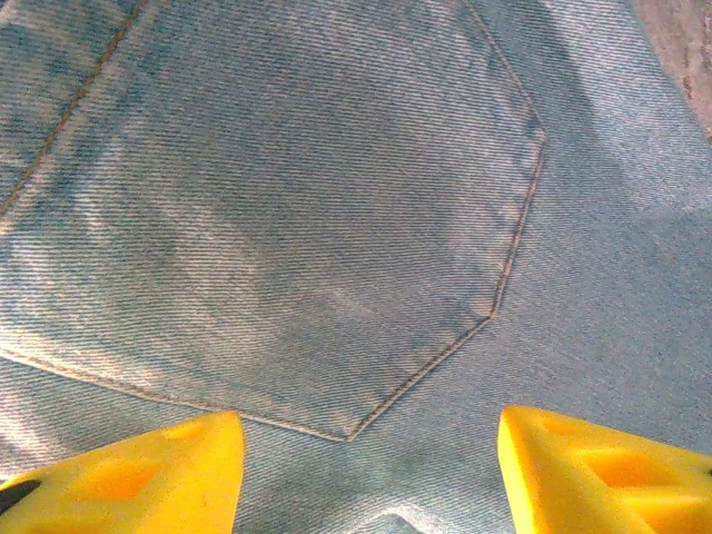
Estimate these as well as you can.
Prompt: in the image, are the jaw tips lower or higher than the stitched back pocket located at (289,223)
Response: The jaw tips are lower in the image.

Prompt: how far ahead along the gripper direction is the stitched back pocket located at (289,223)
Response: Still 3.0 in.

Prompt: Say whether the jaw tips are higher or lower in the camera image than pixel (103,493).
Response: In the camera image, the jaw tips appear higher than pixel (103,493).

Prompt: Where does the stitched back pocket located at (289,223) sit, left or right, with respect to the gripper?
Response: From what I can see, left.

